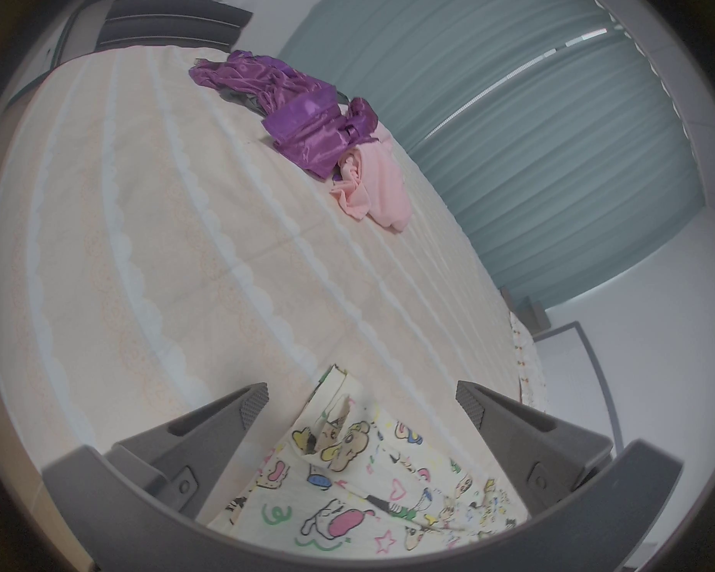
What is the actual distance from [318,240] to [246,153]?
148 mm

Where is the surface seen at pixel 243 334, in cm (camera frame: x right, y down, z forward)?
(-8.3, 3.5, 13.2)

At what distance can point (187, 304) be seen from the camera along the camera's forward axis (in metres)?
0.111

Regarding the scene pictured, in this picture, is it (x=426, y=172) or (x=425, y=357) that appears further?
(x=426, y=172)

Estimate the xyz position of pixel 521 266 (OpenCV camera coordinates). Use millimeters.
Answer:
(1258, -151, 1254)

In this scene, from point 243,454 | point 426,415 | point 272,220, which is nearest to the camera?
point 243,454

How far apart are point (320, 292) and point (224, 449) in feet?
0.505

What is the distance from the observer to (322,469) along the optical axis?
0.375ft

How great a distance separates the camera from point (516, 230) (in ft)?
3.803

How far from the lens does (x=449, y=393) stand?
0.868 feet

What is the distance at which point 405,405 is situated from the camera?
0.657 ft

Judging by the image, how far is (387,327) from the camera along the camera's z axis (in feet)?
0.784

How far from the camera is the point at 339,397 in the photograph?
0.504 ft

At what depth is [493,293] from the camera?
93.5cm

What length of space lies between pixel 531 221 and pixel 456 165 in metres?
0.664

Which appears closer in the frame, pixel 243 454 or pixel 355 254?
pixel 243 454

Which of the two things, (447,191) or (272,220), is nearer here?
(272,220)

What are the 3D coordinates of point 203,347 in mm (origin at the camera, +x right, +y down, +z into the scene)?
(-101, 40, 108)

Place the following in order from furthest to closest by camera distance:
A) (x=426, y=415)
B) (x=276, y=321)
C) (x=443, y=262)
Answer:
(x=443, y=262) > (x=426, y=415) > (x=276, y=321)

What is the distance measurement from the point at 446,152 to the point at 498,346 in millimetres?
1237

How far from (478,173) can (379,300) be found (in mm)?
1388

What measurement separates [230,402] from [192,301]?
8.6cm

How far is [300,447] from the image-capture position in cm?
11.5
